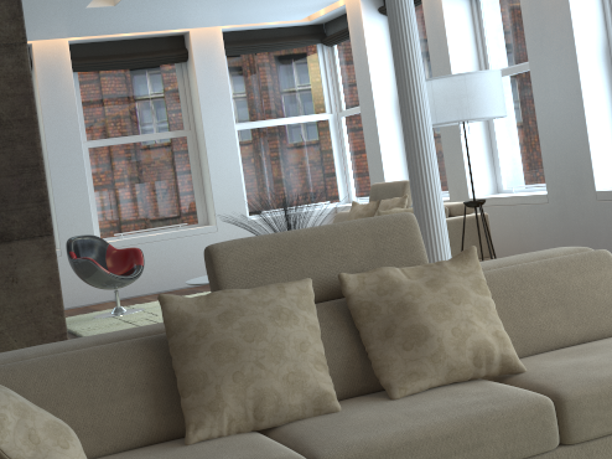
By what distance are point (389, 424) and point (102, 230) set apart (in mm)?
10158

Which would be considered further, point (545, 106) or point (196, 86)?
point (196, 86)

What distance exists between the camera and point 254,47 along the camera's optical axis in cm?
1351

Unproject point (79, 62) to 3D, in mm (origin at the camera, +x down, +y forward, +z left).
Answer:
(-1928, 12742, 2605)

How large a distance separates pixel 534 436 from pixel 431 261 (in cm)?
303

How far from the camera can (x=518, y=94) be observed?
10.0 metres

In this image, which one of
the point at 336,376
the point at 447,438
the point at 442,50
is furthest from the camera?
the point at 442,50

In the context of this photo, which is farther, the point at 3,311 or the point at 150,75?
the point at 150,75

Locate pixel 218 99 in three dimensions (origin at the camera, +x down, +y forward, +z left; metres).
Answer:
(-1.55, 13.16, 1.04)

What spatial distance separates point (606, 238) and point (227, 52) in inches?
247

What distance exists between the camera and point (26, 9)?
33.5 ft

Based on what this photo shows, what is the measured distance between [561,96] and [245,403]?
616cm

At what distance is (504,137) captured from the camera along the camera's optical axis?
1038 cm

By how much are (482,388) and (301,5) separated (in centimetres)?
922

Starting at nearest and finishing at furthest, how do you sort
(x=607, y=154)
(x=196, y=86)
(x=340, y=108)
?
1. (x=607, y=154)
2. (x=196, y=86)
3. (x=340, y=108)

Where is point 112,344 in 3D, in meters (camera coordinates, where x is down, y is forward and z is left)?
(0.36, 3.51, 0.60)

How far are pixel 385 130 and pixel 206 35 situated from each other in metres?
2.56

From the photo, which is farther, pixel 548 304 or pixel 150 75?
pixel 150 75

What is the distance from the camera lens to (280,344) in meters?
3.43

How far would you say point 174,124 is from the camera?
1334 centimetres

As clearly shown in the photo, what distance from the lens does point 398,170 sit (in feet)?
40.4

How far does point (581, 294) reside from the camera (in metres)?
4.00

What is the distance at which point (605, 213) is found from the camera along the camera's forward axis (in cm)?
856
